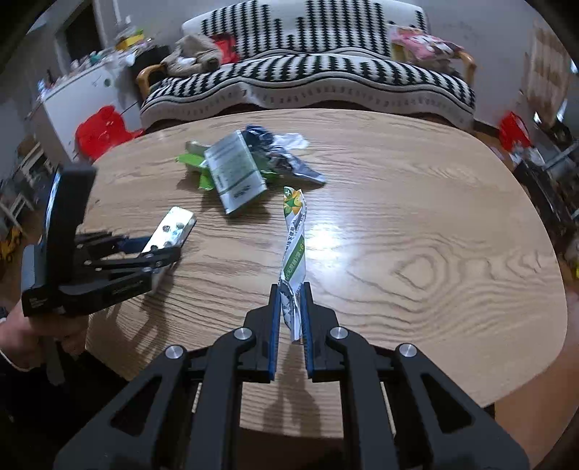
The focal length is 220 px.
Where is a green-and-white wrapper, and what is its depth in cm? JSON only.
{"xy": [292, 274], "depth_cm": 12.1}
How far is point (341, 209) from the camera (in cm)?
24.2
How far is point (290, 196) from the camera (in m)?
0.16
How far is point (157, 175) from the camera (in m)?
0.34
